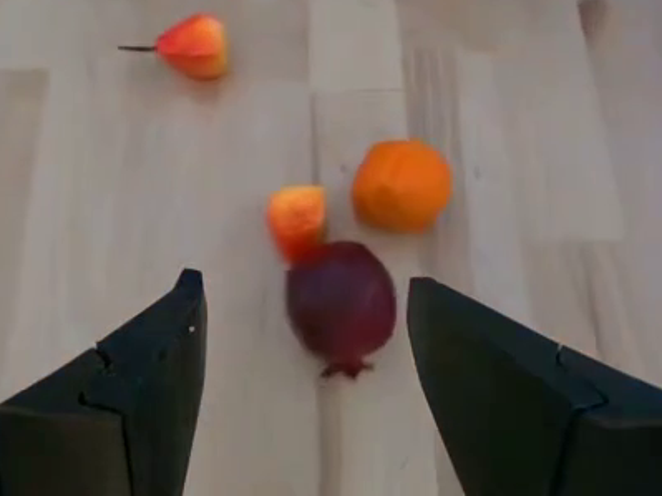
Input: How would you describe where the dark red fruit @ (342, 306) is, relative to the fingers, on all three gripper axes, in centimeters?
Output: right by 2.1; down by 4.7; forward by 7.4
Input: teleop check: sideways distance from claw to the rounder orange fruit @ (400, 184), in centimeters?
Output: right by 4.8
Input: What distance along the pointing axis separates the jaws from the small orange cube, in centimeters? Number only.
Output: 11.4
